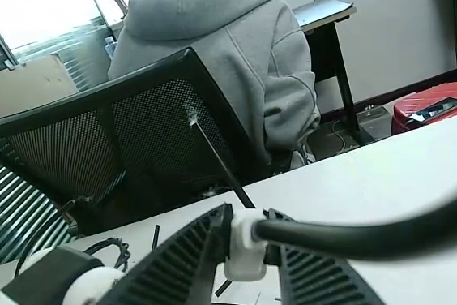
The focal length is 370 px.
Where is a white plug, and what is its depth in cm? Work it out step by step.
Position in the image: (242, 248)
Endpoints: (230, 243), (267, 246)
Size in pixels = √((267 - 230)² + (246 - 243)²) = 37 px
True size ≈ 1.2 cm
Distance = focal length × true size / size in pixels = 370 × 1.2 / 37 = 12.0 cm
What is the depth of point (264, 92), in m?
0.60
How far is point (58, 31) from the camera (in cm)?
123.2
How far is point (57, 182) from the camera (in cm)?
62.0
